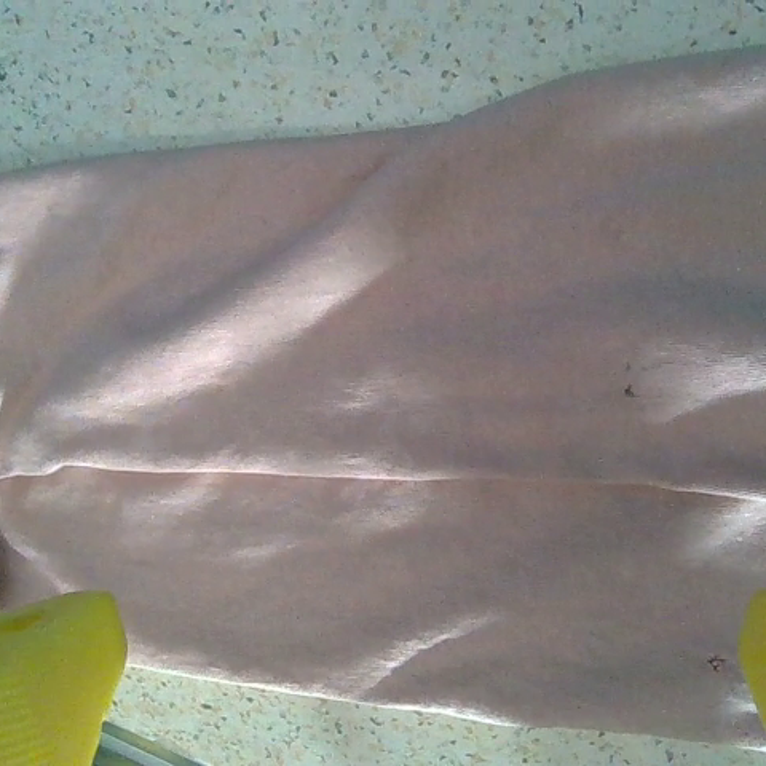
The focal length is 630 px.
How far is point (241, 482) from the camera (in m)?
0.239
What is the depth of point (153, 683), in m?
0.277
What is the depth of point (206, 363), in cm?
23.1
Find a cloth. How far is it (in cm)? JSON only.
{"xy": [458, 415], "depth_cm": 20.4}
